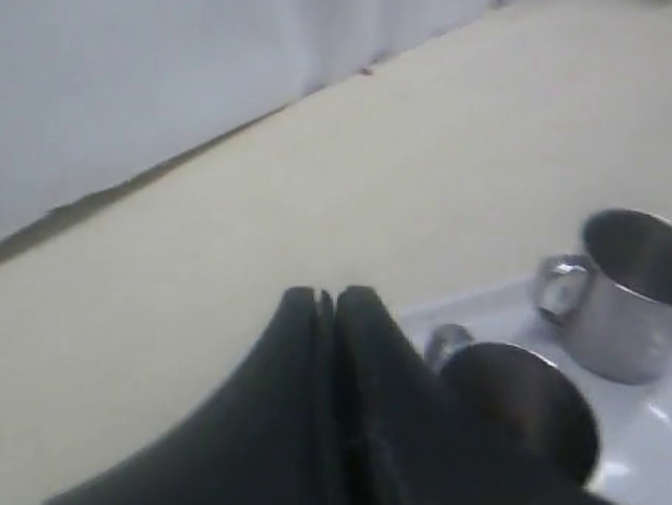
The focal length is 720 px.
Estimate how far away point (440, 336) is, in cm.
47.3
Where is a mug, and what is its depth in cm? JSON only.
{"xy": [627, 297], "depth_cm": 42.7}
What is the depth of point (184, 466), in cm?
6.4
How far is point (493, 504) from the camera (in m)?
0.06
